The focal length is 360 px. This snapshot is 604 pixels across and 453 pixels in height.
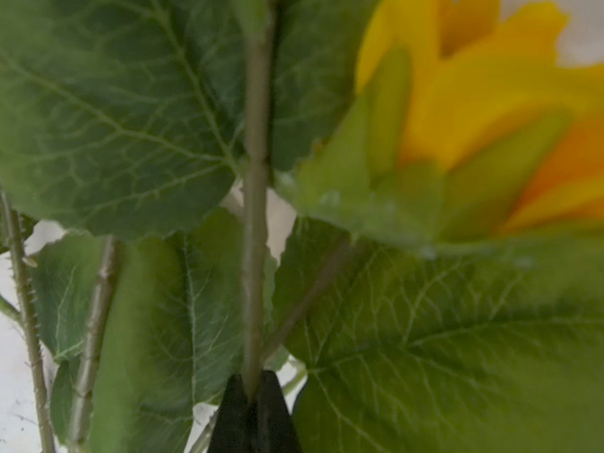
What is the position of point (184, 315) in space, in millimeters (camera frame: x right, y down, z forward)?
(-33, 23, 96)

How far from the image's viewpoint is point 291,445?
2.89 inches

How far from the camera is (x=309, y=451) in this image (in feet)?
0.290

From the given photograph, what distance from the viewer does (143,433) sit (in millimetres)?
95

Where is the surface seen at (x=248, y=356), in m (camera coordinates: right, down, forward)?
(-0.013, 0.028, 0.085)

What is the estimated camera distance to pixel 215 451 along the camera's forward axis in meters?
0.070

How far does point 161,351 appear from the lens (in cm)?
9.3

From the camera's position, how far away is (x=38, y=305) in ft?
0.380

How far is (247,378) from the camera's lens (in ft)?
0.282

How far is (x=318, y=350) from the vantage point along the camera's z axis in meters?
0.097

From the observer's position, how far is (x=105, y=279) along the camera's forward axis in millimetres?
90
